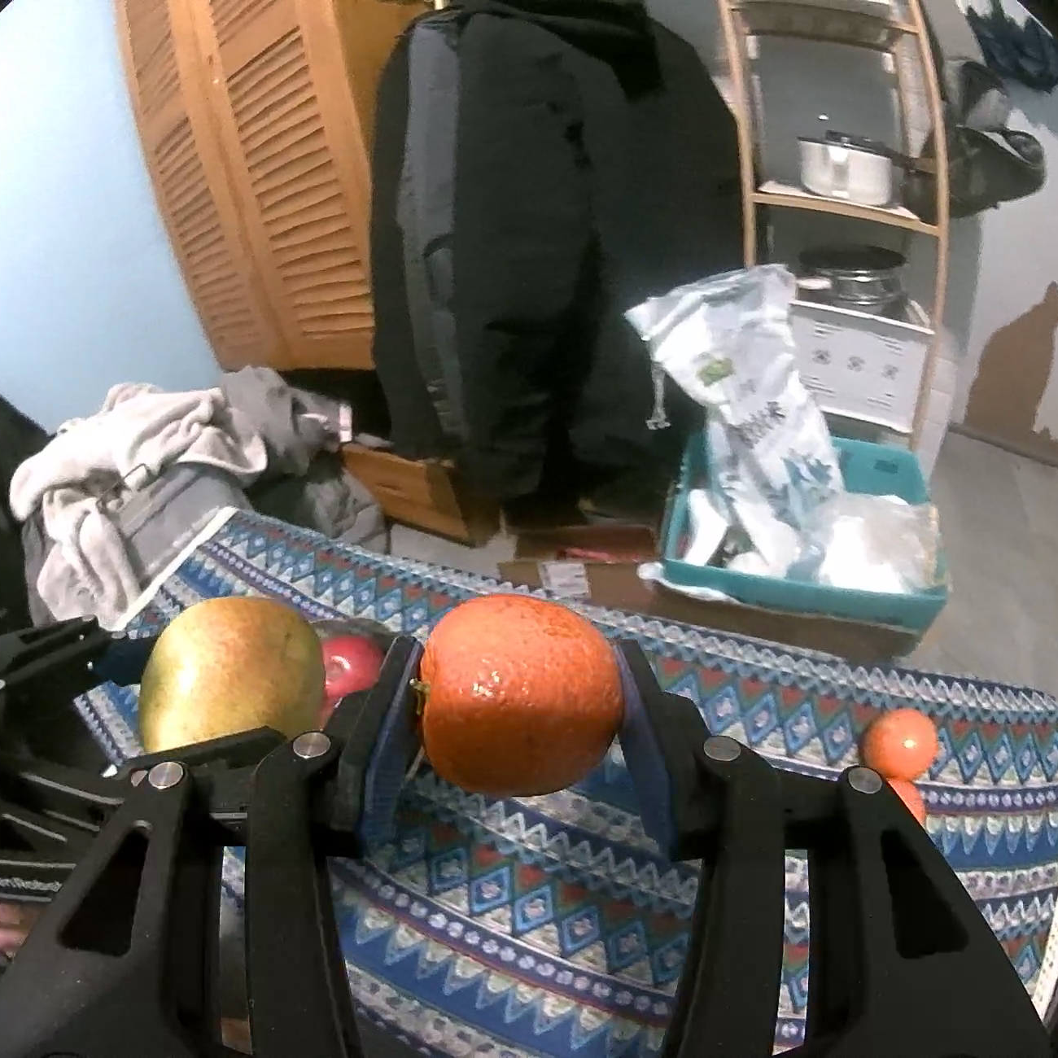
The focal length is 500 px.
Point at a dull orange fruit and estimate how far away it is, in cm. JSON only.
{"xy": [523, 703], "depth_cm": 8.9}
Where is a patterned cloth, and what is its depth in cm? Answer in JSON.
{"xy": [518, 927], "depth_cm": 27.2}
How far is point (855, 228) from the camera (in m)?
0.627
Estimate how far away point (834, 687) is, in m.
0.345
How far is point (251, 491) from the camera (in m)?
0.913
